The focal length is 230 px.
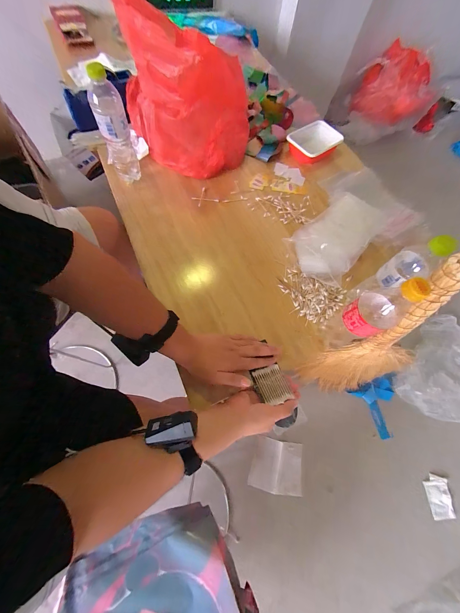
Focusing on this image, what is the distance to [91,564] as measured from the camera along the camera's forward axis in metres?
0.396

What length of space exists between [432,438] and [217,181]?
1233mm

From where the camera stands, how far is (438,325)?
1081 mm

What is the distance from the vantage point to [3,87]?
91.6cm

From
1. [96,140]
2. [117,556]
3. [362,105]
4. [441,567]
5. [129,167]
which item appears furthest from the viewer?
[362,105]

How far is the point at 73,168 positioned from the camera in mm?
736

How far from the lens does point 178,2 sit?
3.246 ft

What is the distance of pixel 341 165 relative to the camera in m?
0.725

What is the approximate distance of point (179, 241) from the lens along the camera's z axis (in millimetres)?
556

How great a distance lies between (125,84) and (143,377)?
95.4 centimetres

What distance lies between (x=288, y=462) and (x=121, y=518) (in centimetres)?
70.0

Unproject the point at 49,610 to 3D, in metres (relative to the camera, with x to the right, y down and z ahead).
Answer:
(-0.509, 0.858, 0.652)

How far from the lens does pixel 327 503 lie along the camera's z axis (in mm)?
789

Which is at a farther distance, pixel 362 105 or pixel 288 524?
pixel 362 105

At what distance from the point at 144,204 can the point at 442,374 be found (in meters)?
1.330

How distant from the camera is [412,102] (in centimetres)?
149.5

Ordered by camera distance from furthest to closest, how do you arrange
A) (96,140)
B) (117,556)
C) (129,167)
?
(96,140), (129,167), (117,556)

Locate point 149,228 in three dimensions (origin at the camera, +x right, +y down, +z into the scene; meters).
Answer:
(-0.195, -0.189, 0.562)

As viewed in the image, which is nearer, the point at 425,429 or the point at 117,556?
the point at 117,556

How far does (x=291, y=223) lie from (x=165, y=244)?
34.0 centimetres

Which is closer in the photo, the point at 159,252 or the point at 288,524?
the point at 159,252

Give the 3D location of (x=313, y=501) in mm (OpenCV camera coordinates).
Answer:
(289, 676, 801)

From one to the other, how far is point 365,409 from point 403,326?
2.069 feet
